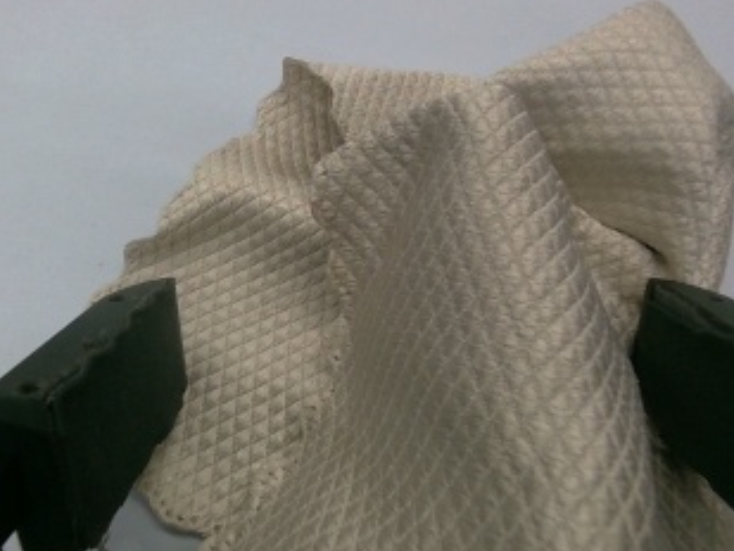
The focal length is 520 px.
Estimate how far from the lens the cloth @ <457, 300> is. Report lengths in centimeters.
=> 7.3 cm.
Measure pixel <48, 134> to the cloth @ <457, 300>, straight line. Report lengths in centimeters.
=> 12.0 cm.
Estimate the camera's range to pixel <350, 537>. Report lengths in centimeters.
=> 7.3 cm.
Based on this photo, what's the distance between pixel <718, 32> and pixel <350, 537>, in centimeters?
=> 17.7 cm.
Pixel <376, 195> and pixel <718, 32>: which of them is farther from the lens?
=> Pixel <718, 32>.
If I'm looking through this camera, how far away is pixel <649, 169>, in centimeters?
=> 8.5 cm.
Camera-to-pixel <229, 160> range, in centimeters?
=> 10.8 cm.
